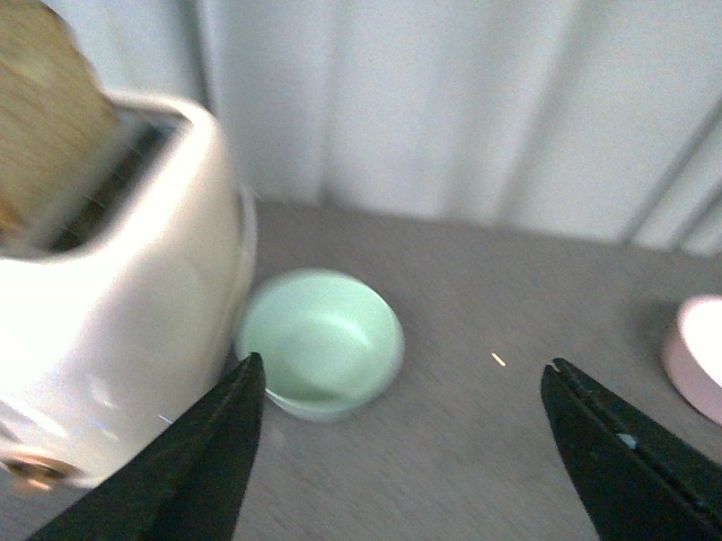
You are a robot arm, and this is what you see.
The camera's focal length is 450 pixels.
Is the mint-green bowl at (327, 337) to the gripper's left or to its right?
Confirmed: left.
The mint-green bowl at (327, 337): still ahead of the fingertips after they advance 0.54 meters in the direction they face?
Nope.
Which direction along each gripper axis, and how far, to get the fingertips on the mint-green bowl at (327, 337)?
You'd move 0.037 meters to the left, 0.168 meters down and 0.231 meters forward.
